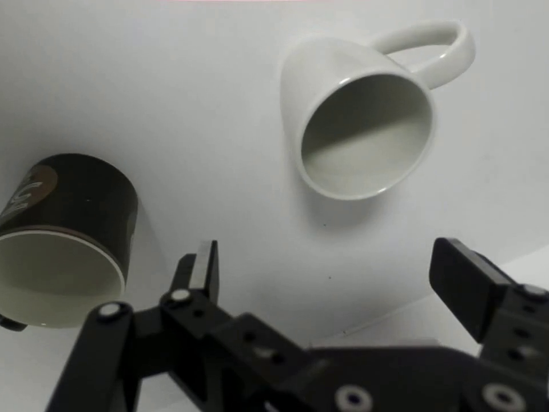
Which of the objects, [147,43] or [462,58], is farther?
[147,43]

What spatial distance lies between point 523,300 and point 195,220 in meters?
0.260

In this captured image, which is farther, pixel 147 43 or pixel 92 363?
pixel 147 43

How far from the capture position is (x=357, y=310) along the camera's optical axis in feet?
1.486

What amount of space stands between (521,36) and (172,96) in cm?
24.7

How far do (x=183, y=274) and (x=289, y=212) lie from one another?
0.734 feet

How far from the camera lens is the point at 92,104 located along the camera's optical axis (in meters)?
0.261

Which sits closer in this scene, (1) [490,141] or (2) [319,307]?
(1) [490,141]

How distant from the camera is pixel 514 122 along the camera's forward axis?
331mm

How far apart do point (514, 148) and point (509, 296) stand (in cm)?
27.8

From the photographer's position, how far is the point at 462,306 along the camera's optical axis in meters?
0.146

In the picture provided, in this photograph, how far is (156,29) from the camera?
0.241m

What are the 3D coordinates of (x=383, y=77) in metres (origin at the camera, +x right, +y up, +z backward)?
(0.058, 0.069, -0.216)

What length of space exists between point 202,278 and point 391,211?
0.907 feet

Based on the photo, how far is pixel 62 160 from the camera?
269mm

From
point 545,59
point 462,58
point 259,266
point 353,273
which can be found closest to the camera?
point 462,58

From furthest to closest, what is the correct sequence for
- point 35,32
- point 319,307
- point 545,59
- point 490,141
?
1. point 319,307
2. point 490,141
3. point 545,59
4. point 35,32

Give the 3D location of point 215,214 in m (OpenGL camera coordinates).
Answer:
(-0.051, -0.007, -0.336)

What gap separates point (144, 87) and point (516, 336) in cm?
24.6

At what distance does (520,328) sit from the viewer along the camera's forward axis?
9.7 cm

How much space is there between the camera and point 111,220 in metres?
0.252

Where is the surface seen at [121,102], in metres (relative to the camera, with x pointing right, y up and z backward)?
(-0.106, 0.072, -0.264)

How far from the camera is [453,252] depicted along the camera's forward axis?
0.151 meters
